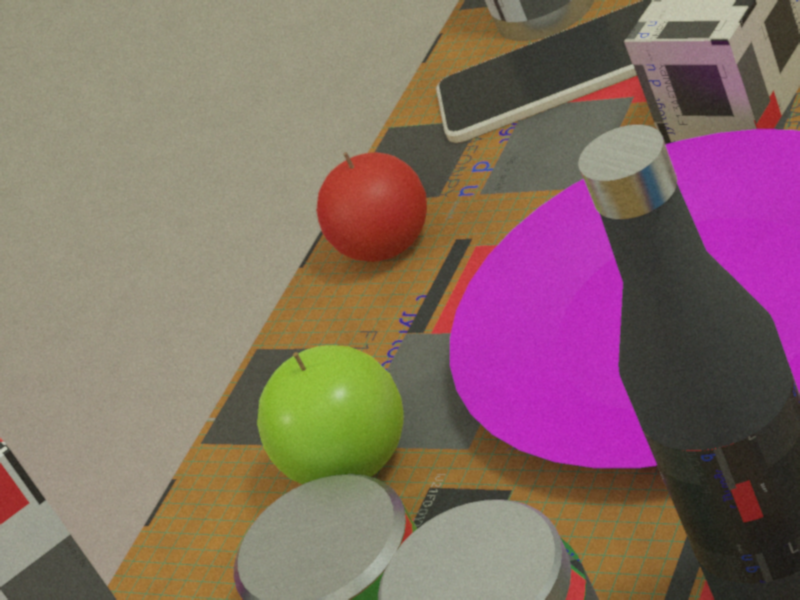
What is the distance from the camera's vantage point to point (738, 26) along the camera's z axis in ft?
3.180

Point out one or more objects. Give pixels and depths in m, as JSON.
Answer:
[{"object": "phone", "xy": [539, 75], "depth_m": 1.128}]

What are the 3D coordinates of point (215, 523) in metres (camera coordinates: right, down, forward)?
(-0.093, 0.112, 0.939)

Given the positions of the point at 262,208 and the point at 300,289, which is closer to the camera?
the point at 300,289

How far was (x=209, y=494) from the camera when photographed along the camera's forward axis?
0.958 m

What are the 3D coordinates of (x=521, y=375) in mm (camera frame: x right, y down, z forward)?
(60, 37, 918)

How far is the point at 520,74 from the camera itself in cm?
113.7

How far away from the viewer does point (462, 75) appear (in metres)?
1.162

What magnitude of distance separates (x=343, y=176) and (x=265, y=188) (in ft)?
6.140

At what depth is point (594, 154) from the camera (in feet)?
2.100

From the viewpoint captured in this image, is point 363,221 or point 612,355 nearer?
point 612,355

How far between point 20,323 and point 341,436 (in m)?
2.061

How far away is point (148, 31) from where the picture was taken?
3477mm

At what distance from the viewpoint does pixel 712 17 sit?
98.3 centimetres

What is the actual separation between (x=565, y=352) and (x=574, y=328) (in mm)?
17

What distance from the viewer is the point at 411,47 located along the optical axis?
3.052m

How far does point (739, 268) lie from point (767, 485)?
0.252 metres

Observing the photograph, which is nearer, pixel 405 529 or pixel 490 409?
pixel 405 529
